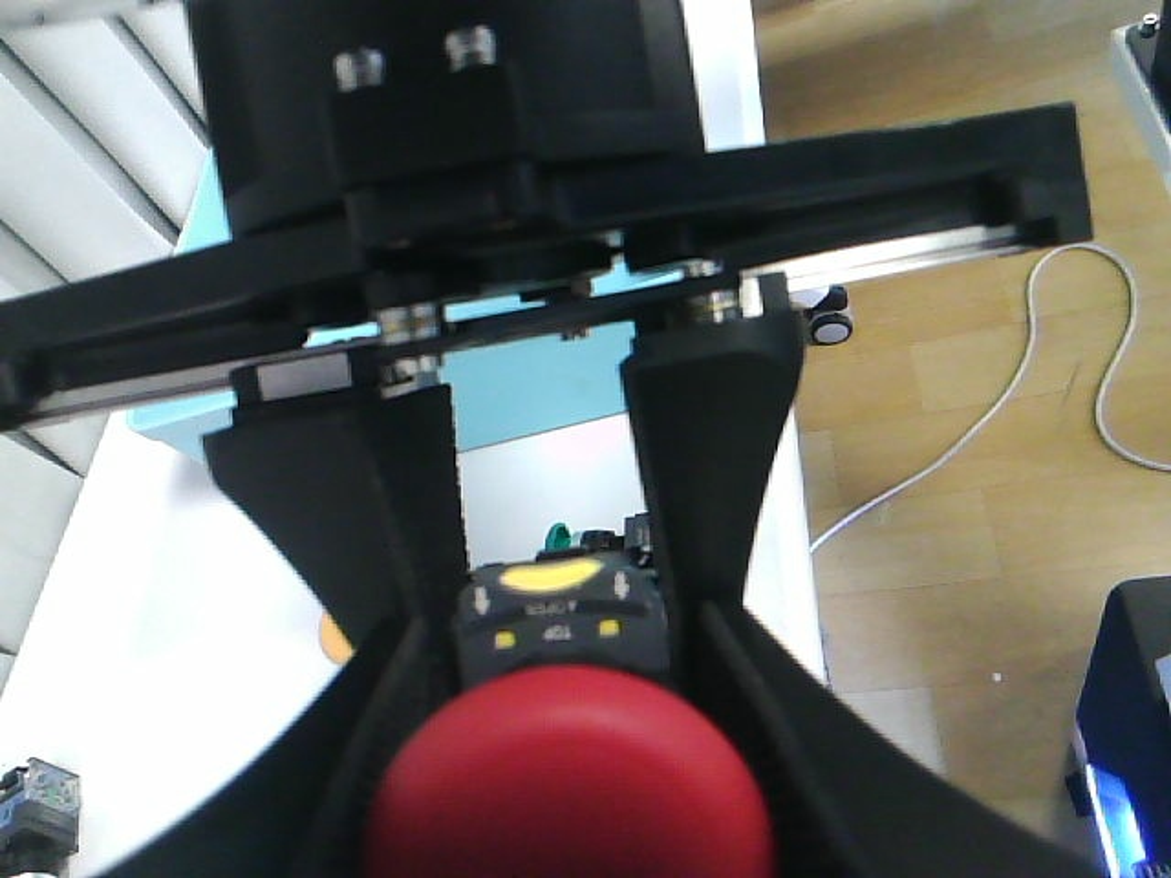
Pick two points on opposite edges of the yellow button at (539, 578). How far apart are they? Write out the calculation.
Real span ≈ 1.2 cm
Edge pixels: (504, 583), (597, 572)
Apparent span = √((597 − 504)² + (583 − 572)²) = 94 px
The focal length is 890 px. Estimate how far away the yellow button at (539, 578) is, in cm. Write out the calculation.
Distance = focal length × real span / apparent span = 890 × 1.2 / 94 = 11.4 cm
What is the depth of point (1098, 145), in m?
1.31
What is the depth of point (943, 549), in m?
1.10
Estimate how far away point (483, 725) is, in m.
0.09
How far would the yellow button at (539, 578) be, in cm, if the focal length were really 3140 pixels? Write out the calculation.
Distance = focal length × real span / apparent span = 3140 × 1.2 / 94 = 40.1 cm
